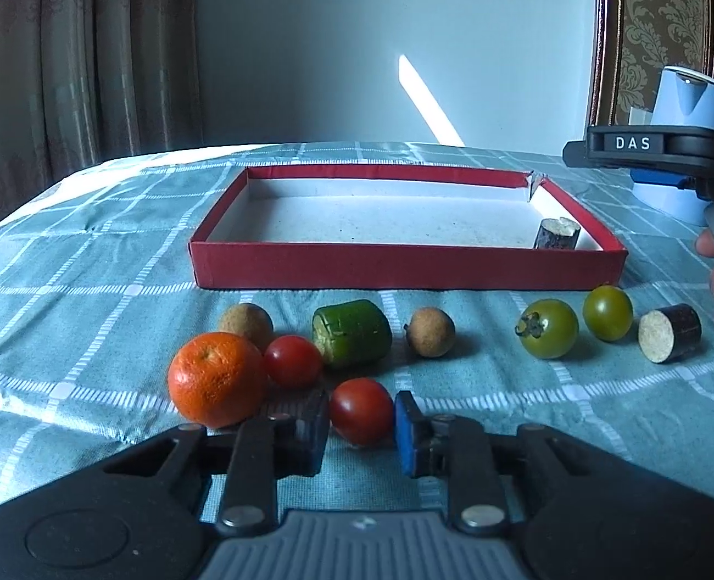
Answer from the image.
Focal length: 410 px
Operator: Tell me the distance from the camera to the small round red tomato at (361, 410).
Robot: 15.0 centimetres
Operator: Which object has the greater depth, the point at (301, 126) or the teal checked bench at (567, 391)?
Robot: the point at (301, 126)
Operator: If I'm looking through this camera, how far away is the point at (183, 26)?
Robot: 104.4 centimetres
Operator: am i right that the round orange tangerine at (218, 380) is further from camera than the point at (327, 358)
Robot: no
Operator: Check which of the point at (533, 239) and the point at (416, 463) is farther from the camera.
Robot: the point at (533, 239)
